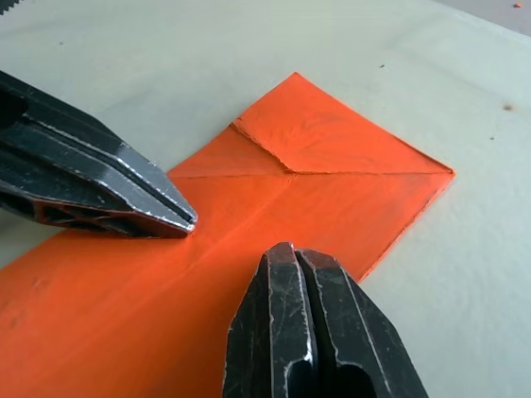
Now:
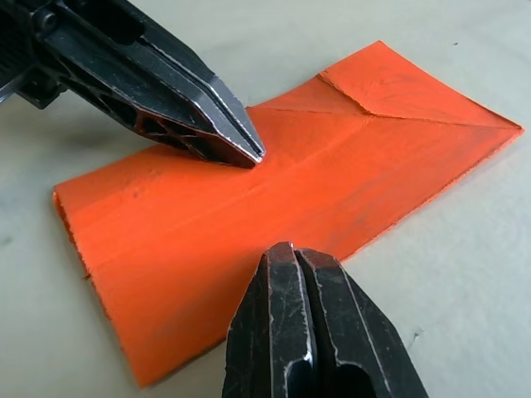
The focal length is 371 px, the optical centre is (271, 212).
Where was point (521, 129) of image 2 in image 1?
[452, 172]
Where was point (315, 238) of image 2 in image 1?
hidden
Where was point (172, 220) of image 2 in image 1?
[66, 350]
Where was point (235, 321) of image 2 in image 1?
on the gripper
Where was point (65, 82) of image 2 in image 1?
out of view
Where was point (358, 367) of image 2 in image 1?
on the gripper
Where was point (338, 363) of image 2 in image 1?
on the gripper
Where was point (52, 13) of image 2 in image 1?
out of view
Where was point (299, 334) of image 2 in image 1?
on the gripper
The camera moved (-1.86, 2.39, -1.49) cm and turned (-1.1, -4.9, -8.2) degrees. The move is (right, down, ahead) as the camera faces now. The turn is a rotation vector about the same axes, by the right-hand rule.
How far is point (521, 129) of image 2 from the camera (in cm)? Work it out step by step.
In image 1: (452, 172)
Lens distortion: small
With the camera's turn undone = (452, 172) rotated by (1.1, 4.9, 8.2) degrees = (498, 193)
Parallax in y = 193 - 129 = 64 px
Pixels from centre = 193 - 212 = -19 px
Depth = (focal length * move down - pixels from centre * move ahead) / parallax = (371 * 2.39 - (-19) * (-1.49)) / 64 = (886.69 - 28.31) / 64 = 858.38 / 64 = 13.4 cm
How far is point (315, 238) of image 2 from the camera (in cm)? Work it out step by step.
In image 1: hidden, so can't triangulate
Depth ~ 11.1 cm
